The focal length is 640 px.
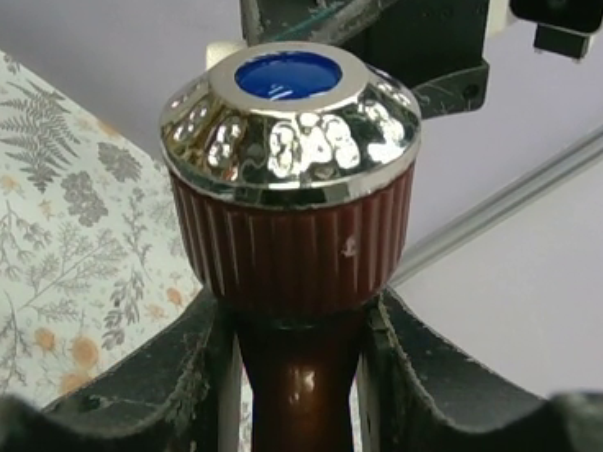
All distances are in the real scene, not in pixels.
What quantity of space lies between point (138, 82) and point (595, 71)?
59.0 centimetres

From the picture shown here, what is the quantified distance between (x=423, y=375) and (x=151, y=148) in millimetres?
838

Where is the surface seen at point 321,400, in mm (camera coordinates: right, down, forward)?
(3, 29, 107)

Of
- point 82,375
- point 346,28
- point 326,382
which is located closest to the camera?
point 326,382

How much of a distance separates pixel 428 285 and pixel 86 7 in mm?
630

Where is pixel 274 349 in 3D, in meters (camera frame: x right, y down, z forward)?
(-0.004, 0.020, 0.105)

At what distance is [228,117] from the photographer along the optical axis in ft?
0.27

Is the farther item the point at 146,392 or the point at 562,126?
the point at 562,126

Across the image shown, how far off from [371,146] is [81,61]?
0.79 m

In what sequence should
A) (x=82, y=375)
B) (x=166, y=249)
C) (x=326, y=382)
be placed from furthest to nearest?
(x=166, y=249) → (x=82, y=375) → (x=326, y=382)

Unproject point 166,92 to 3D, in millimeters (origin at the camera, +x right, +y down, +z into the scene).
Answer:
(-175, -173, 828)

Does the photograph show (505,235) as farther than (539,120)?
Yes

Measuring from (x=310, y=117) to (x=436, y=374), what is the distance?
0.04 meters

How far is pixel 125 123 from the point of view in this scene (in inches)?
33.78

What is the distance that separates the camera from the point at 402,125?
8.6 centimetres

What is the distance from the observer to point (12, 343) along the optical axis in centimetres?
53.9

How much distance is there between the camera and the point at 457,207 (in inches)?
38.45

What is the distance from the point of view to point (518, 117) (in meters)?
0.87

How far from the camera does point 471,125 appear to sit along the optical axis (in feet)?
2.86

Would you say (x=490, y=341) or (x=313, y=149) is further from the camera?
(x=490, y=341)

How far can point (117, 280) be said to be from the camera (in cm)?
66.4

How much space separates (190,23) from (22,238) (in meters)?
0.33

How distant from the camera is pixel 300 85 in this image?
8.7 cm
